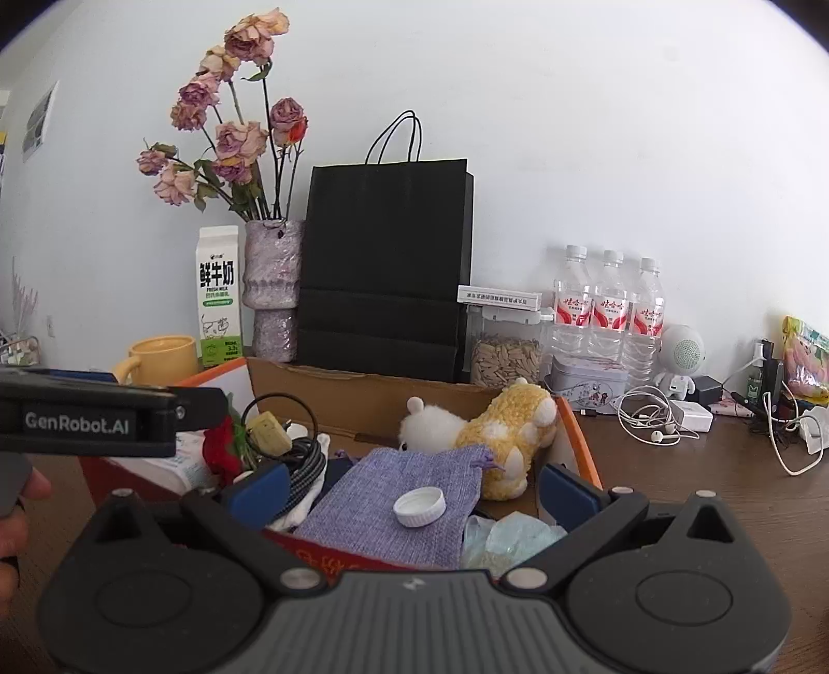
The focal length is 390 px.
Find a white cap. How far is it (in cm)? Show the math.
Position in the image: (419, 507)
Edge pixels: (394, 516), (445, 499)
Size in the image = √((445 − 394)² + (516 − 499)²) = 54 px
Actual size ≈ 3.0 cm
Depth = focal length × actual size / size in the image = 390 × 3.0 / 54 = 21.7 cm
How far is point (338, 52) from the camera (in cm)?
54.1
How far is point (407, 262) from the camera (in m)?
0.52
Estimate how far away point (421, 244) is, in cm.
50.9
